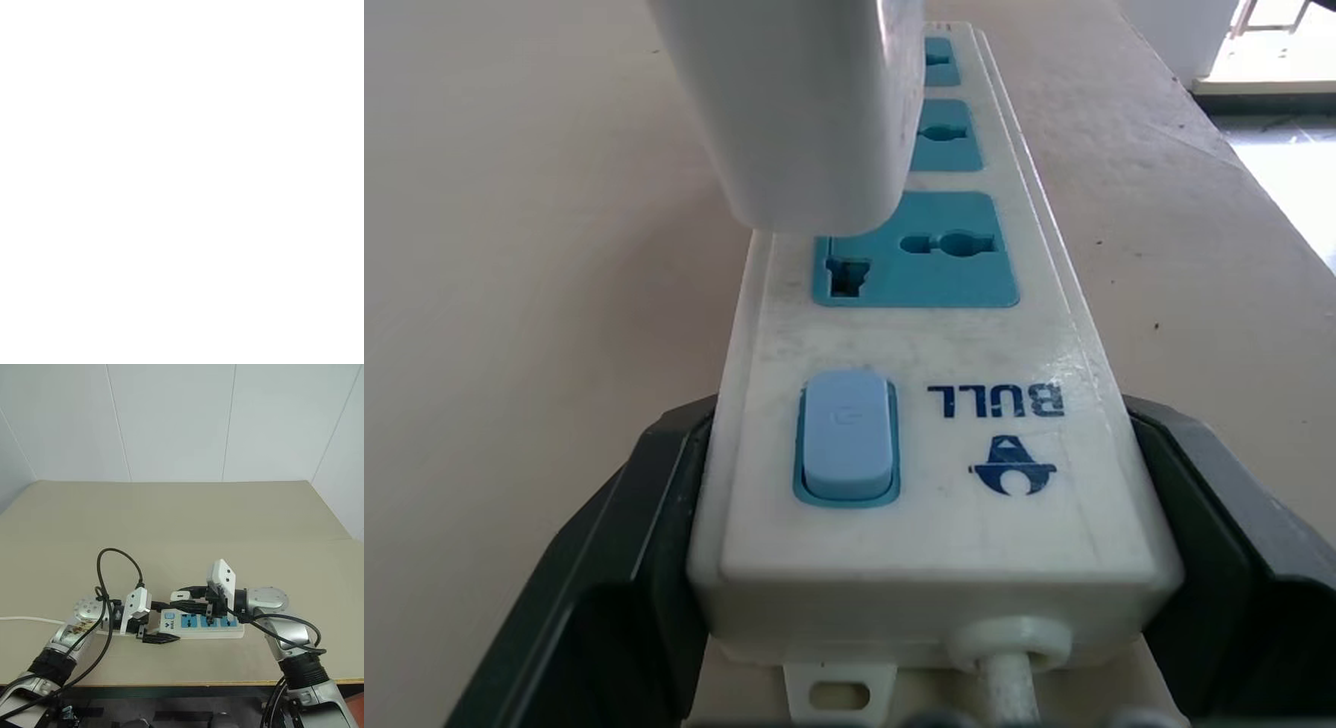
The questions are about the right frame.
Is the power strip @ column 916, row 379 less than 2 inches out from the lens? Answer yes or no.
No.
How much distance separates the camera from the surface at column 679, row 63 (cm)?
6.2
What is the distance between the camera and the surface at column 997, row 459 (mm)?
75
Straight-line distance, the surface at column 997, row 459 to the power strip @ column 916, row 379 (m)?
0.016
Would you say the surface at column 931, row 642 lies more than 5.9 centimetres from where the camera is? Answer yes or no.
Yes.
